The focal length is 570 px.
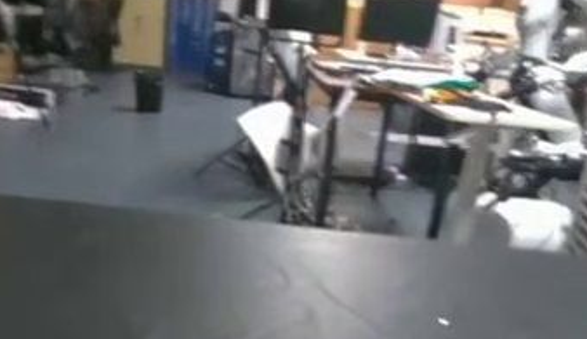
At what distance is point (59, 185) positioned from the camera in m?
3.05

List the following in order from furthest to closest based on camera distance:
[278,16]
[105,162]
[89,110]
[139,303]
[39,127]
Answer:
[89,110] → [39,127] → [105,162] → [278,16] → [139,303]

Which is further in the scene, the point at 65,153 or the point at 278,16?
the point at 65,153

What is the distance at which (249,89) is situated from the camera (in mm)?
6536

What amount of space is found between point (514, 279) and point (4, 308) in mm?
450

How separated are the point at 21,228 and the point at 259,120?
2827 mm

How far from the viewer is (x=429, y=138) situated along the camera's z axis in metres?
3.95

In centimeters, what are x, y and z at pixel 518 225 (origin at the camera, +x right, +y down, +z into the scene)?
(100.3, 25.4, 262.1)

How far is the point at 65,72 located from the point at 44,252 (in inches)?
228.72

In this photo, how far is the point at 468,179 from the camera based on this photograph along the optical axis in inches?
65.91

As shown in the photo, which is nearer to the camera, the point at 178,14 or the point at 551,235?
the point at 551,235

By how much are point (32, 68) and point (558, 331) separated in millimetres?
6076

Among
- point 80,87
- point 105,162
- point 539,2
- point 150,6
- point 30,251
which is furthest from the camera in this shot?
point 150,6

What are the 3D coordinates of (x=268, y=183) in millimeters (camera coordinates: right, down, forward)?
(-158, 89, 3473)

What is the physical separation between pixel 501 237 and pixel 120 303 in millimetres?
2488

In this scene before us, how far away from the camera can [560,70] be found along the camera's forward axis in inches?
93.98

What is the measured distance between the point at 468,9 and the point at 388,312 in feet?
22.33

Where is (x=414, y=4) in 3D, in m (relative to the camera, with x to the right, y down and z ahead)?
(0.774, -1.058, 3.924)

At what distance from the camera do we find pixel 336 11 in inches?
83.46

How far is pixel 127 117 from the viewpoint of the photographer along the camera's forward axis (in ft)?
15.96

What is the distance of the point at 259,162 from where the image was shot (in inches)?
142.40

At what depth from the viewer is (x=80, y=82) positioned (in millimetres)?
5834
